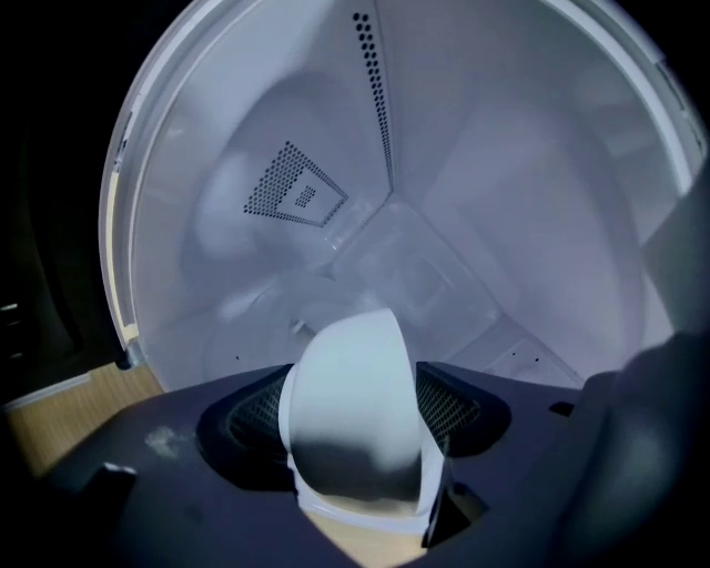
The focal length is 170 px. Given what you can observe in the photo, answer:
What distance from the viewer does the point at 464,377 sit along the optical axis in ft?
0.18

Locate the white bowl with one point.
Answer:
[352, 372]

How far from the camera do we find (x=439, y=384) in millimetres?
63

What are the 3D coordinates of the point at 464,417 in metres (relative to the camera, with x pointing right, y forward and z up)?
(0.042, 0.048, -0.053)

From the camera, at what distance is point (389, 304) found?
263mm

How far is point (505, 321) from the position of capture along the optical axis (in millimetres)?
199

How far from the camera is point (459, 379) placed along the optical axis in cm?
5.6

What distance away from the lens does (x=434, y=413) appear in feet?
0.21

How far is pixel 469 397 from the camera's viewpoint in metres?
0.05

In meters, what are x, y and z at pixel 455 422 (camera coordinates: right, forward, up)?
(0.041, 0.051, -0.058)

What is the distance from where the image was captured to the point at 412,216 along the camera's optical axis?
221 mm
